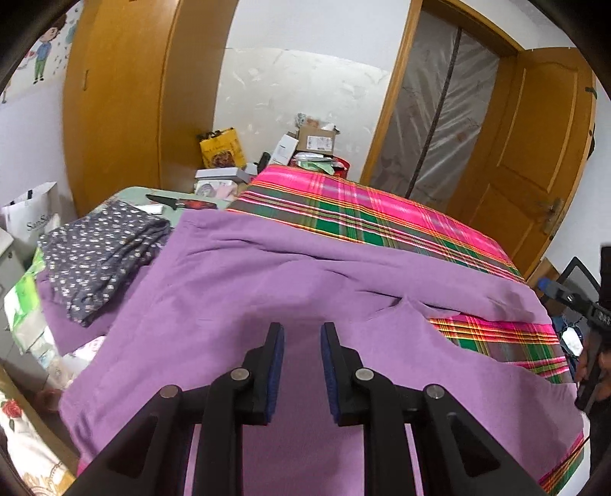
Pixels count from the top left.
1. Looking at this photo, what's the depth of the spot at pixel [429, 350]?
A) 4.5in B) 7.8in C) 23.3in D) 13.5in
B
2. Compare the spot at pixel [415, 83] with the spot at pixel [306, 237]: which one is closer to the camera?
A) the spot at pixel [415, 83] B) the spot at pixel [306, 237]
B
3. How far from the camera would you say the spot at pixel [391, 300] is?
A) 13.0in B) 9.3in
B
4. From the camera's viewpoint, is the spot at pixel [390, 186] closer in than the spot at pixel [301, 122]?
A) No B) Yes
A
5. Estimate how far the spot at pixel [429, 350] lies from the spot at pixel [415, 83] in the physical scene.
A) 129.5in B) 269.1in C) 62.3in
C
